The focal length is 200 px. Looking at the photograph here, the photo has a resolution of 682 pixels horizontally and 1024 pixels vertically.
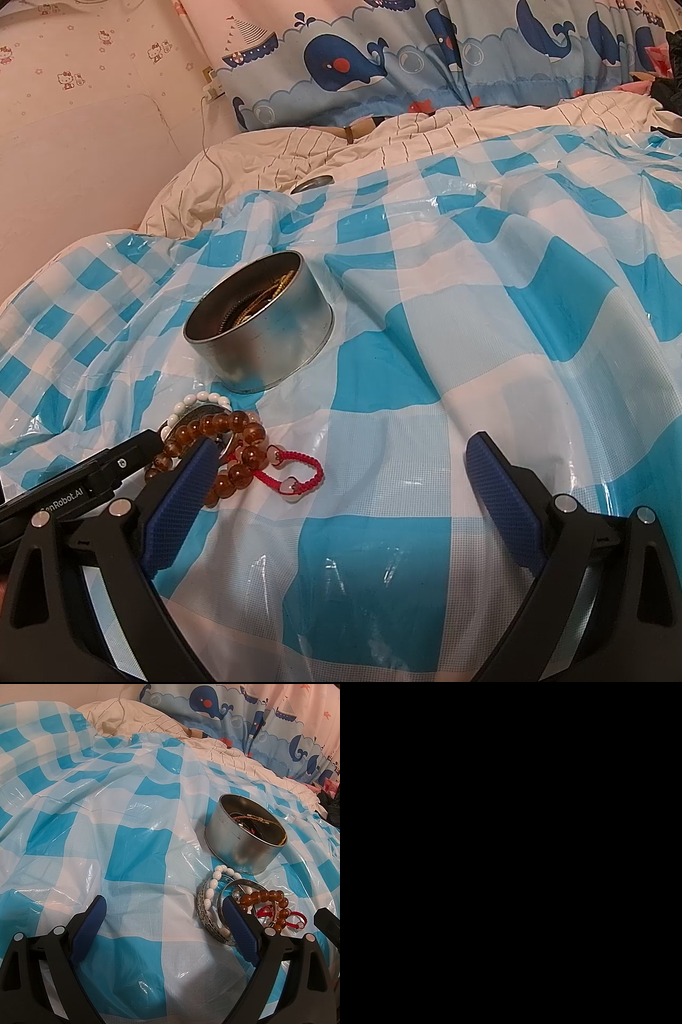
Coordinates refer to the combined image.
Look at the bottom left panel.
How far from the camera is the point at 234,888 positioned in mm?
116

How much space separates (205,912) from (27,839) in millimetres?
145

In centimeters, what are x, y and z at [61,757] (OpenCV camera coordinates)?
(-16.6, -15.1, 18.0)

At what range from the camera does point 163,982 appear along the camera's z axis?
6.2 centimetres

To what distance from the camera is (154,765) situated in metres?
0.184

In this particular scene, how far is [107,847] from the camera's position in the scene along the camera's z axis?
11.6cm

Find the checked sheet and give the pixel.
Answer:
(86, 841)

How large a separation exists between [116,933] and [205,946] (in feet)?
0.169

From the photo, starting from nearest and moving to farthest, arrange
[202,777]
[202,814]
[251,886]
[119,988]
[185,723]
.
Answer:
[119,988] → [251,886] → [202,814] → [202,777] → [185,723]

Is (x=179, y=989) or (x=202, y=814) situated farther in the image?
(x=202, y=814)

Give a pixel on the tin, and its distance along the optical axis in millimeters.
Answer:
[243, 838], 118 millimeters

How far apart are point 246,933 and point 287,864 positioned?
137 mm

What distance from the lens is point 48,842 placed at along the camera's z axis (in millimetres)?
100

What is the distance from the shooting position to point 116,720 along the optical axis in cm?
38.2

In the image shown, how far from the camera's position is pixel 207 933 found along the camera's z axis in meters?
0.090

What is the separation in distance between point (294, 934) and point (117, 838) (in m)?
0.169

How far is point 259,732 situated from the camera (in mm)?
543

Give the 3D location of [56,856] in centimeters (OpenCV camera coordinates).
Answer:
(-8.0, 0.2, 9.6)

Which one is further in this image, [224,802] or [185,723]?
[185,723]
